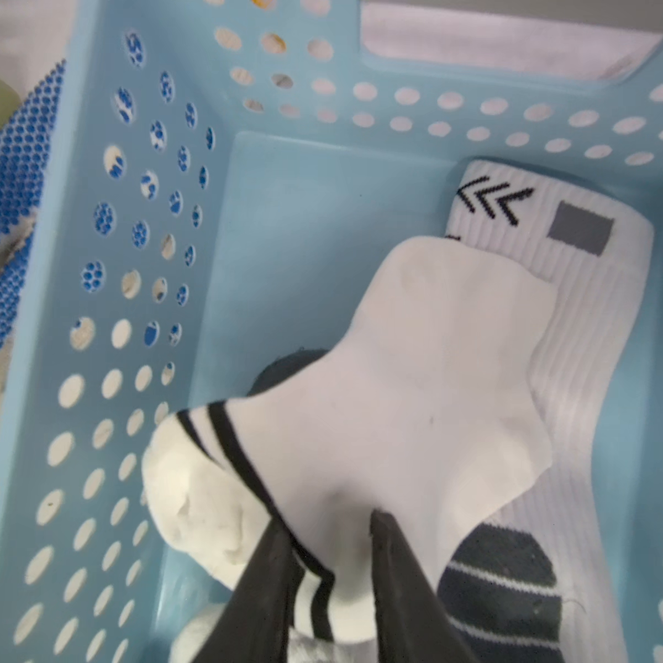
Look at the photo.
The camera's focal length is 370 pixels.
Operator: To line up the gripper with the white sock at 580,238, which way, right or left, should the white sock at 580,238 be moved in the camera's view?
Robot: left
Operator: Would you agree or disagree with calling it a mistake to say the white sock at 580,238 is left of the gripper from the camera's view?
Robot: agree
